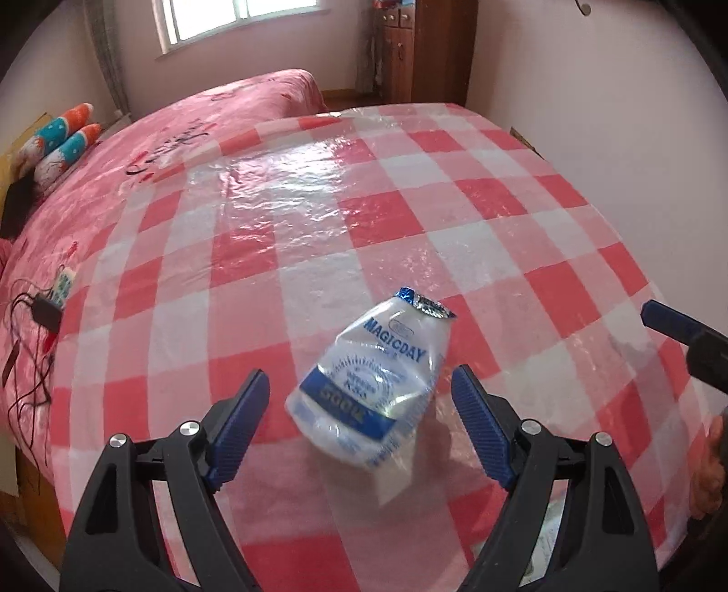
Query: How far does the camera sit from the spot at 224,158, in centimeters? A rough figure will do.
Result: That's 29cm.
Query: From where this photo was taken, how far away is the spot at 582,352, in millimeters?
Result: About 142mm from the camera.
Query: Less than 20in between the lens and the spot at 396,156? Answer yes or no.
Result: Yes.
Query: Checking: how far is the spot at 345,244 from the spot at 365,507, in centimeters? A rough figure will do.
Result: Approximately 17cm.
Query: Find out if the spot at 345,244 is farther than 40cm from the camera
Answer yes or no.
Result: No.
